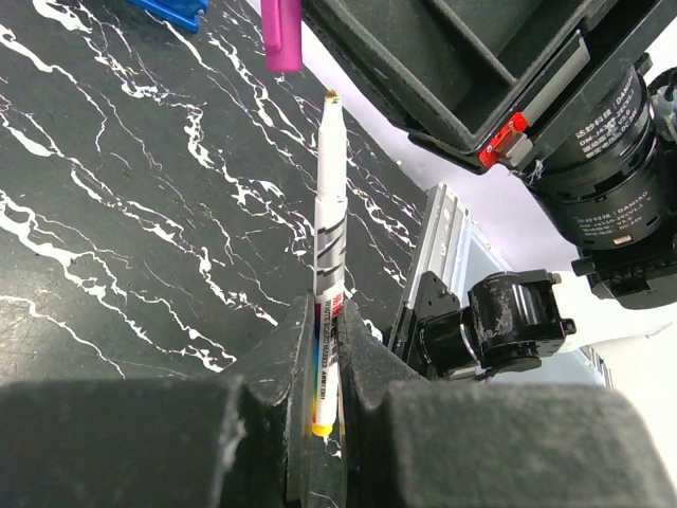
Q1. Find the distance between the point at x=75, y=362 and the camera. Measure in millimetres.
A1. 242 mm

Q2. Relative to the camera, is the point at x=113, y=132 nearer than the point at x=550, y=458? Return a boolean.
A2. false

Q3. Let me know whether the point at x=245, y=114 is farther from the camera than 600 mm. Return a boolean.
A3. false

